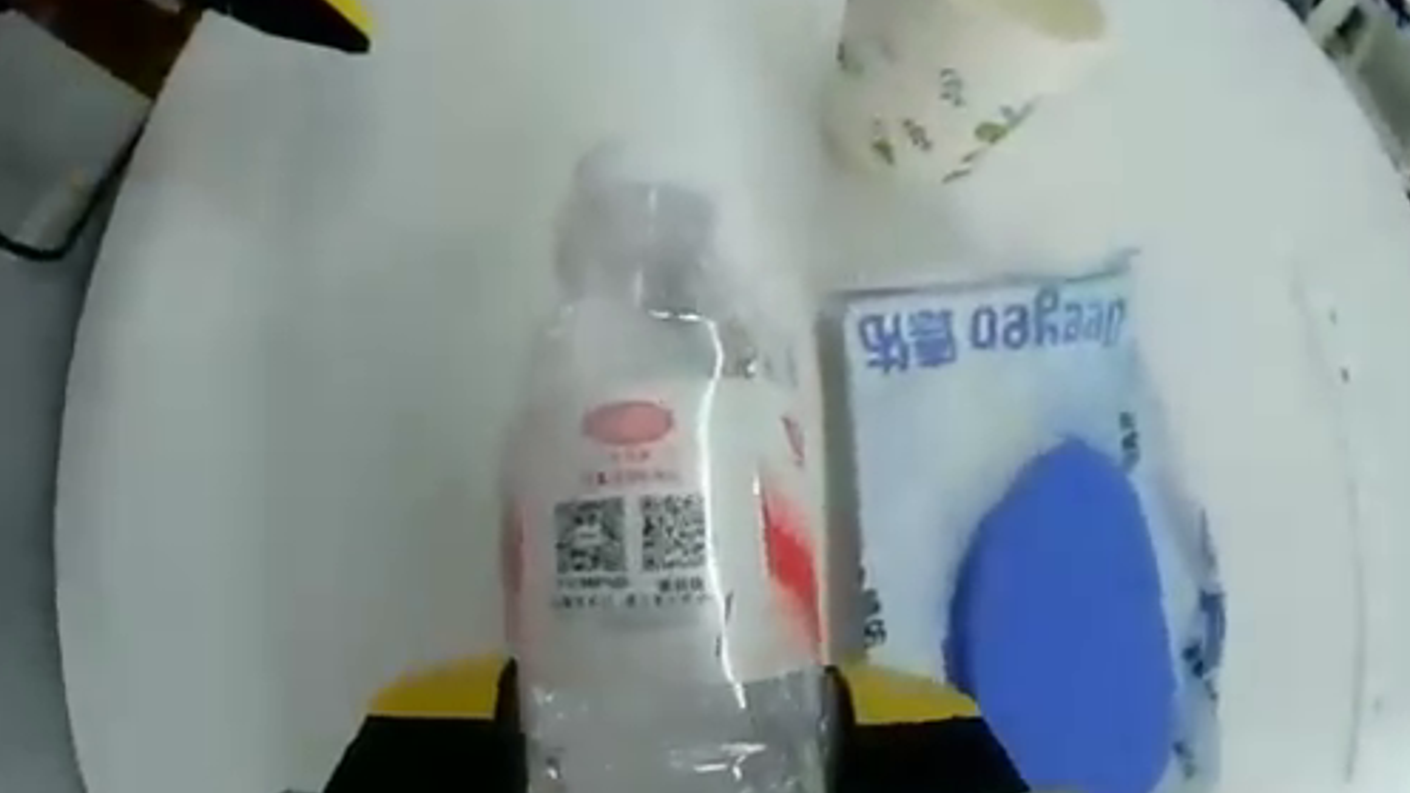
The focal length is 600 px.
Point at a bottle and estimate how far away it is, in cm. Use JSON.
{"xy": [660, 530], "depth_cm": 8.7}
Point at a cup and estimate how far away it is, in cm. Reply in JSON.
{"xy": [970, 24], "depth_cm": 10.0}
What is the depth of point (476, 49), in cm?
19.0
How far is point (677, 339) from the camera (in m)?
0.103
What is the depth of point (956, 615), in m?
0.128
